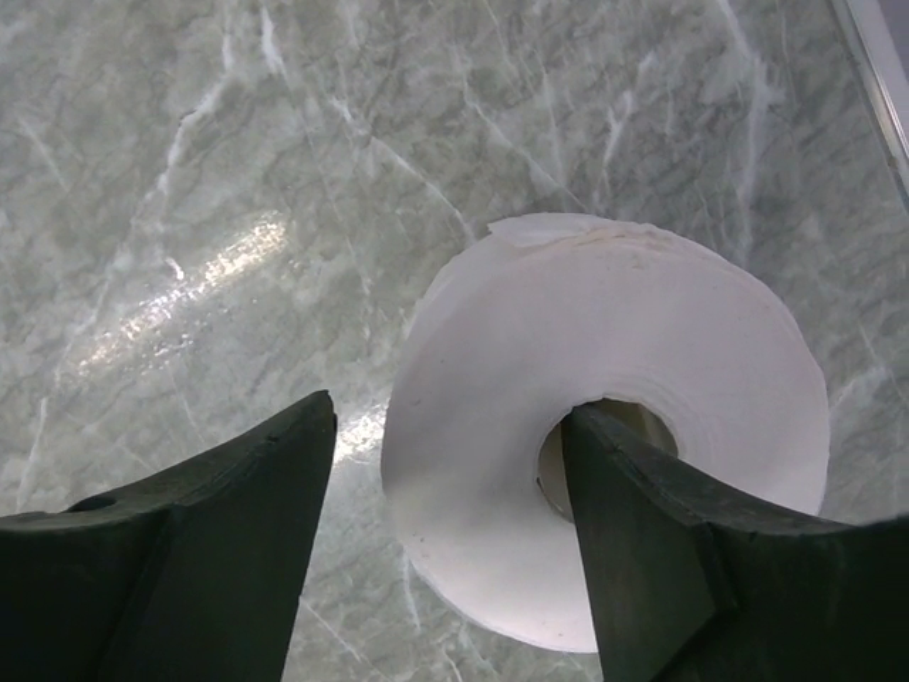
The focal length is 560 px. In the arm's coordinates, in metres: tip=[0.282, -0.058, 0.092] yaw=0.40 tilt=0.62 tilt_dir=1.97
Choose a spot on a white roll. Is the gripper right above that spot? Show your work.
White roll: pixel (560, 313)
Going straight down, the gripper lands at: (445, 407)
Error right in the image ~ 0.027 m
Error up in the image ~ 0.029 m
Image right, in the arm's axes = (cos(yaw), sin(yaw)) = (cos(0.40), sin(0.40)) = (0.921, 0.389)
Image up, in the arm's axes = (-sin(yaw), cos(yaw)) = (-0.389, 0.921)
Move = error right * image right + error up * image up = 0.027 * (0.921, 0.389) + 0.029 * (-0.389, 0.921) = (0.014, 0.037) m
Target = tip + move = (0.282, -0.058) + (0.014, 0.037) = (0.296, -0.021) m
Distance to move = sqrt(0.014**2 + 0.037**2) = 0.040 m
Lined up (within 0.02 m)? 0.040 >= 0.02, so no
